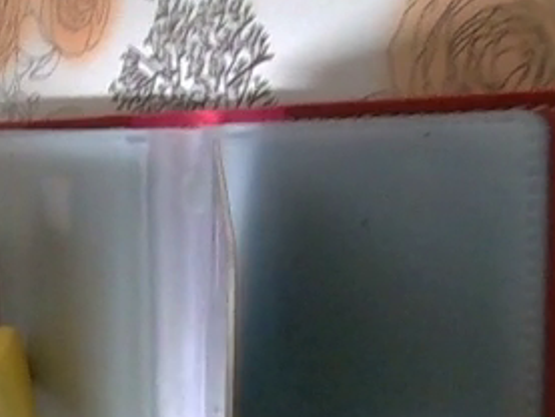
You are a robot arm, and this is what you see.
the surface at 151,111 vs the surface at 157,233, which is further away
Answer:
surface at 151,111
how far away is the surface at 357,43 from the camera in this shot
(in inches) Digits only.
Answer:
5.0
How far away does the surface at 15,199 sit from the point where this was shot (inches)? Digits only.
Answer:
6.6
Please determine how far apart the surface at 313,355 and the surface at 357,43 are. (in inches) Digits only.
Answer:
2.0
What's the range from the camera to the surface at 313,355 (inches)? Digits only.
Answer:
4.6
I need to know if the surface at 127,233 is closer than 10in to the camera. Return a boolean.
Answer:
true
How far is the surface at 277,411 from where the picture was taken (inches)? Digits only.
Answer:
4.8
